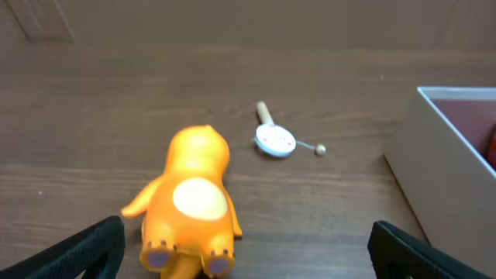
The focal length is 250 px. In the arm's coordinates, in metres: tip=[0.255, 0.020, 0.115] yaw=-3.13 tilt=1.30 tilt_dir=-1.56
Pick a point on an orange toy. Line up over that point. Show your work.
Orange toy: pixel (190, 227)
Spot straight below the gripper: below the picture
Error right in the picture ≈ -0.037 m
Error up in the picture ≈ 0.034 m
Picture right, in the arm's axes = (cos(yaw), sin(yaw)) = (cos(-3.13), sin(-3.13)) = (-1.000, -0.012)
Picture up, in the arm's axes = (-sin(yaw), cos(yaw)) = (0.012, -1.000)
Move = error right × picture right + error up × picture up = -0.037 × (-1.000, -0.012) + 0.034 × (0.012, -1.000) = (0.037, -0.034) m
Target = tip + move = (0.255, 0.020) + (0.037, -0.034) = (0.292, -0.014) m
Distance to move = √(0.037² + (-0.034)²) = 0.050 m
Lined up already (within 0.02 m)? 0.050 ≥ 0.02, so no
